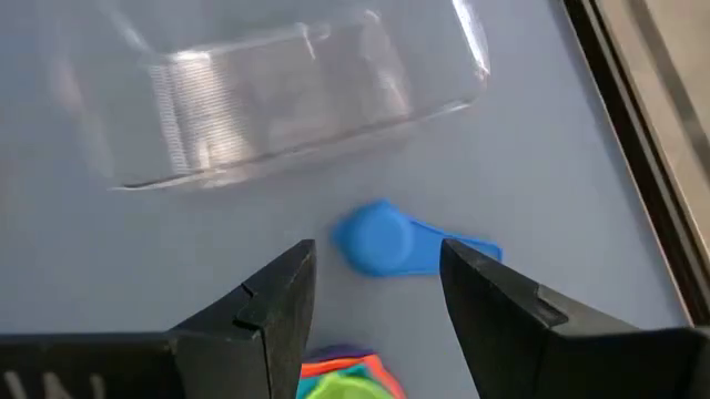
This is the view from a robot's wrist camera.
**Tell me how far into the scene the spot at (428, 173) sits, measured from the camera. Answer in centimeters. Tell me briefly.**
In camera coordinates, the spot at (428, 173) has a depth of 31.9 cm.

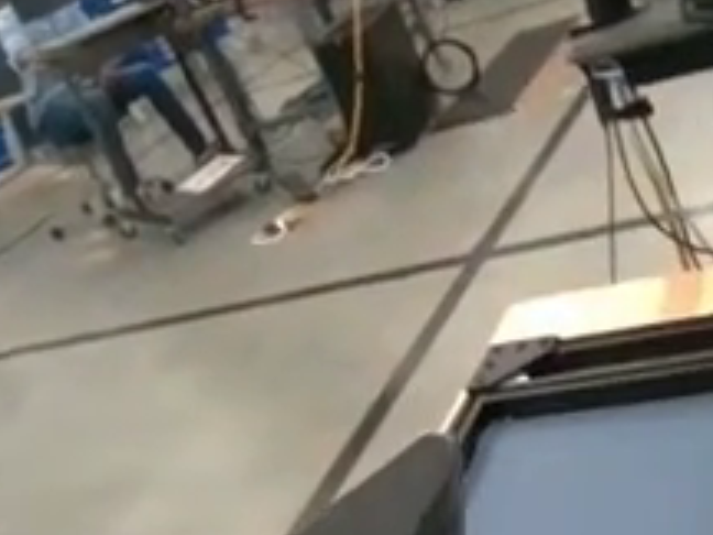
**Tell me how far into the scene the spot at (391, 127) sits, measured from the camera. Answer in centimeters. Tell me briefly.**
In camera coordinates, the spot at (391, 127) has a depth of 480.3 cm.

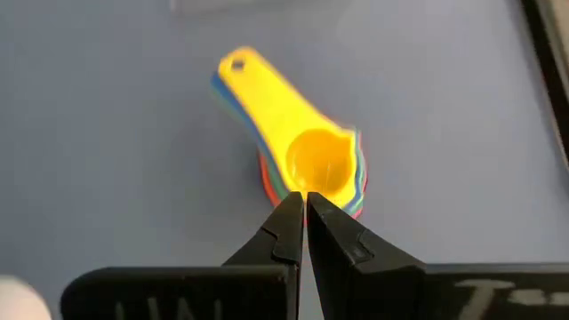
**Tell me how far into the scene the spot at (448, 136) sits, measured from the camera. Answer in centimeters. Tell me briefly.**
In camera coordinates, the spot at (448, 136) has a depth of 30.9 cm.

